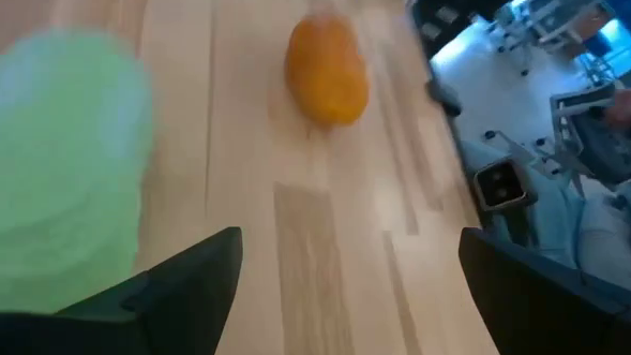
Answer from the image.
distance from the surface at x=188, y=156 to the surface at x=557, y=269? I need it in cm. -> roughly 18.8cm
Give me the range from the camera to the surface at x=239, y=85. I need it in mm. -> Roughly 255mm.
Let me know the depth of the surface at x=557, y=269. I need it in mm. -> I'd say 74mm.
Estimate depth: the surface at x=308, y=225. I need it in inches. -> 9.1in, roughly.
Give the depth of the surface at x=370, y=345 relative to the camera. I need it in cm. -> The depth is 21.5cm.
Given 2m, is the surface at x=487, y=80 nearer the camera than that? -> No
